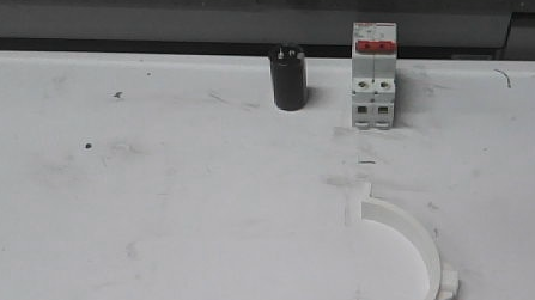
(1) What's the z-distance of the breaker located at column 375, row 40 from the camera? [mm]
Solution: 468
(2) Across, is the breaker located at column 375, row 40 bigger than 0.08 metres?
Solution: no
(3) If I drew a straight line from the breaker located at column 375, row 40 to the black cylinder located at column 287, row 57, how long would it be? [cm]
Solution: 7.4
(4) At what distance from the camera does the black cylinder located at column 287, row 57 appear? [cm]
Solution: 48.5
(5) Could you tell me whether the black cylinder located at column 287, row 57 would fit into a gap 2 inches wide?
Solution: yes
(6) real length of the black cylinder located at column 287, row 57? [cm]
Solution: 5.6
